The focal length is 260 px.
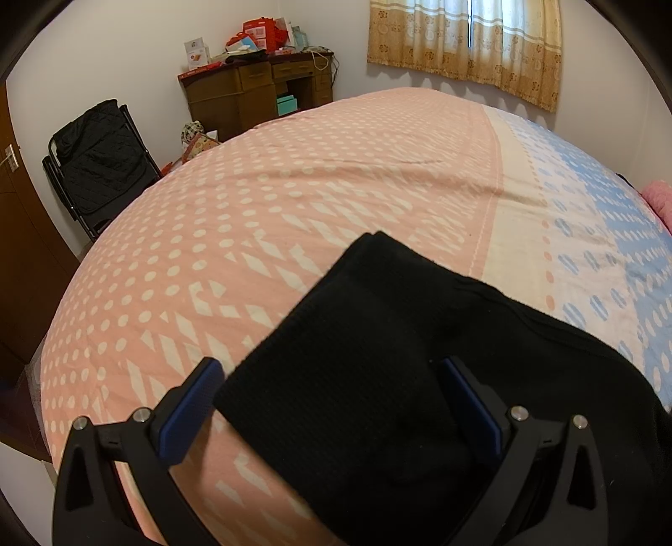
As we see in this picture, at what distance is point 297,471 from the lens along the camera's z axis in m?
0.07

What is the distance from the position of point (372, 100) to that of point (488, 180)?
485 millimetres

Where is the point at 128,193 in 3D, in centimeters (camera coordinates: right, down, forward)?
(-108.3, -51.1, 101.9)

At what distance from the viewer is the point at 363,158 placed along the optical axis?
0.25 metres

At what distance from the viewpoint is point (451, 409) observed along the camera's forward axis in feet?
0.26

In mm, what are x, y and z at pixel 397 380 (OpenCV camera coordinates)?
(24, 32, 83)

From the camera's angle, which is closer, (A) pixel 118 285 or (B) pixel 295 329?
(B) pixel 295 329

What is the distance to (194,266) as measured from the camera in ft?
0.48

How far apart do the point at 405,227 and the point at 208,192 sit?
17.6 centimetres

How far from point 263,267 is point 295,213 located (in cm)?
5.6

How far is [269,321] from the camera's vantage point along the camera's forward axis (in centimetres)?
12.4

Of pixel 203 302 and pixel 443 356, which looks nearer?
pixel 443 356

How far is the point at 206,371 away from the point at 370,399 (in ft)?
0.21

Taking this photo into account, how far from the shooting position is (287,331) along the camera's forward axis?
91 millimetres

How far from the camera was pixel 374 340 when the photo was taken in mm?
89

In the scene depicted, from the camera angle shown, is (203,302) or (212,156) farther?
(212,156)

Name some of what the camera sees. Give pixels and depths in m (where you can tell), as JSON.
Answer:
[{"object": "cluttered wooden desk", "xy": [251, 92], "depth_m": 1.161}, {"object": "black jacket", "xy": [100, 159]}]

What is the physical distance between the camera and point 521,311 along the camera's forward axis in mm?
106
